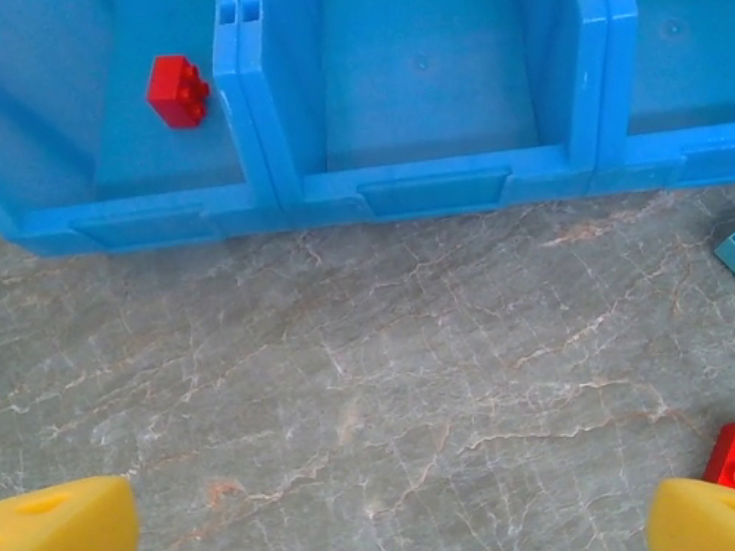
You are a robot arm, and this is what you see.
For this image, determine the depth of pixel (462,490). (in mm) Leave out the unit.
281
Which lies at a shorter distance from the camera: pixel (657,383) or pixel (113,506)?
pixel (113,506)
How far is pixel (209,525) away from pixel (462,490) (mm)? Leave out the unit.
132
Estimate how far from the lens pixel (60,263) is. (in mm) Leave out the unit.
364
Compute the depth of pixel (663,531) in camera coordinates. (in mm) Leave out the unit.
88
